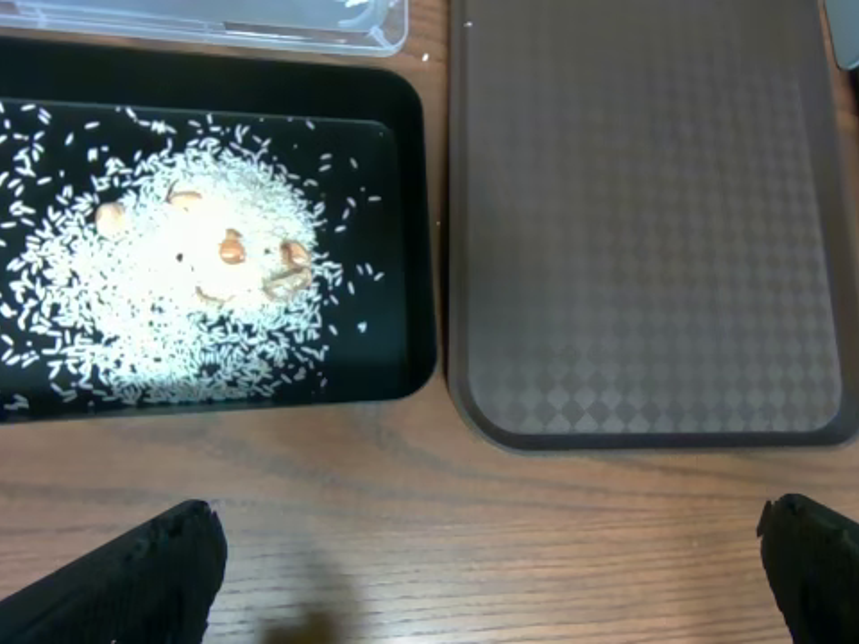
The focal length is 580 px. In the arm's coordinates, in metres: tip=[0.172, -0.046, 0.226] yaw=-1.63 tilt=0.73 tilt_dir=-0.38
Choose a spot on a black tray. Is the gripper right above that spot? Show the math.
Black tray: at (394, 349)
Spot straight below the gripper: (367, 478)
Gap right in the image: about 0.011 m
Gap up in the image: about 0.072 m
Image right, in the arm's axes = (cos(yaw), sin(yaw)) = (cos(-1.63), sin(-1.63)) = (-0.059, -0.998)
Image up, in the arm's axes = (-sin(yaw), cos(yaw)) = (0.998, -0.059)
Move = gap right * image right + gap up * image up = 0.011 * (-0.059, -0.998) + 0.072 * (0.998, -0.059) = (0.071, -0.015) m
New position = tip + move = (0.172, -0.046) + (0.071, -0.015) = (0.243, -0.061) m
Length of the move = sqrt(0.071^2 + (-0.015)^2) = 0.073 m
Lined up (within 0.02 m)? 0.073 >= 0.02, so no
